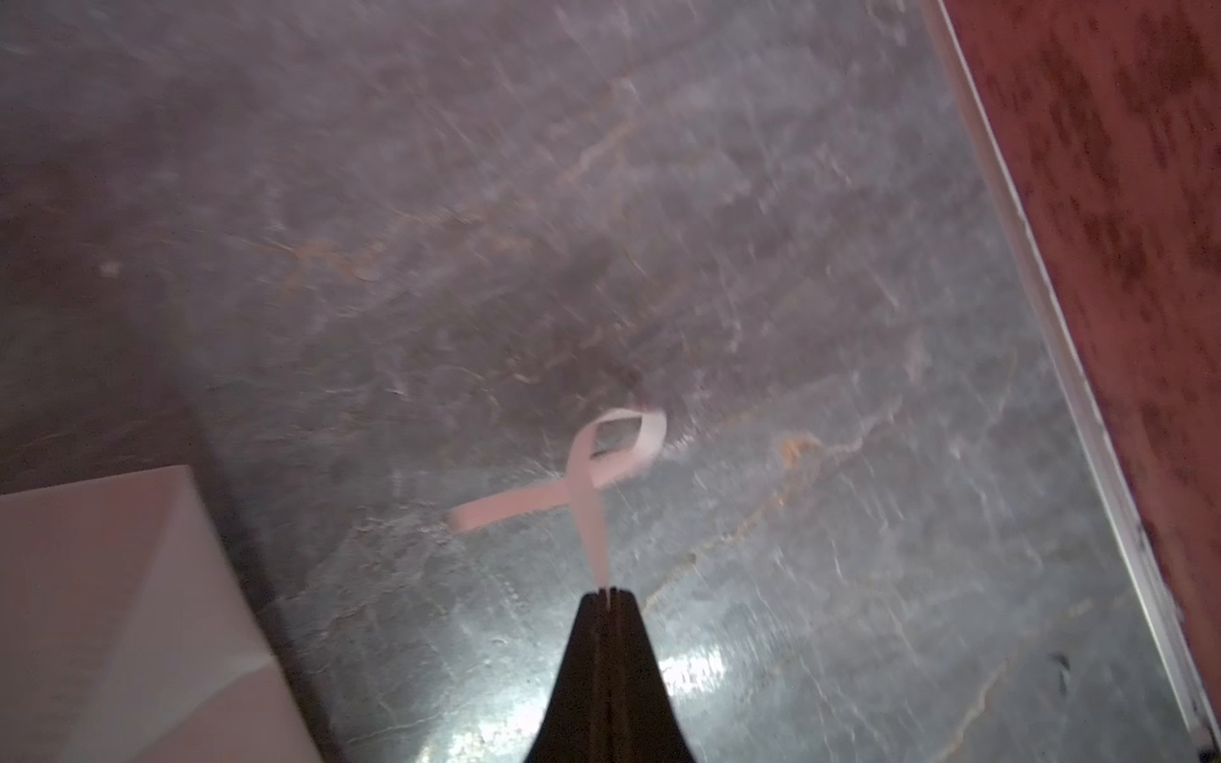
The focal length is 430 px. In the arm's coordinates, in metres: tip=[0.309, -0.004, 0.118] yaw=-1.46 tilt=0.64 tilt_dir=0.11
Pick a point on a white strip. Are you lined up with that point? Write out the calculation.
White strip: at (581, 476)
Spot straight below the gripper: (604, 531)
Gap right in the image ≈ -0.011 m
Gap up in the image ≈ 0.023 m
Image right, in the arm's axes = (cos(yaw), sin(yaw)) = (cos(-1.46), sin(-1.46)) = (0.111, -0.994)
Image up, in the arm's axes = (-sin(yaw), cos(yaw)) = (0.994, 0.111)
Move = gap right × image right + gap up × image up = -0.011 × (0.111, -0.994) + 0.023 × (0.994, 0.111) = (0.022, 0.013) m
Target = tip + move = (0.309, -0.004) + (0.022, 0.013) = (0.331, 0.009) m
Length of the move = √(0.022² + 0.013²) = 0.026 m
Lined up (within 0.02 m)? 0.026 ≥ 0.02, so no
